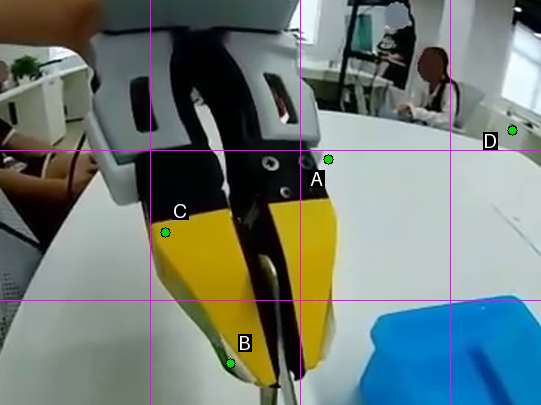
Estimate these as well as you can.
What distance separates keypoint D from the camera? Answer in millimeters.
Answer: 2440 millimetres
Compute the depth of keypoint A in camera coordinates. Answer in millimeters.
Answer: 481 millimetres
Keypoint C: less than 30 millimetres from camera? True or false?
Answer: false
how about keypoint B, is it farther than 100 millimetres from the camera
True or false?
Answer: false
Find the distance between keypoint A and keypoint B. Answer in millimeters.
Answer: 431 millimetres
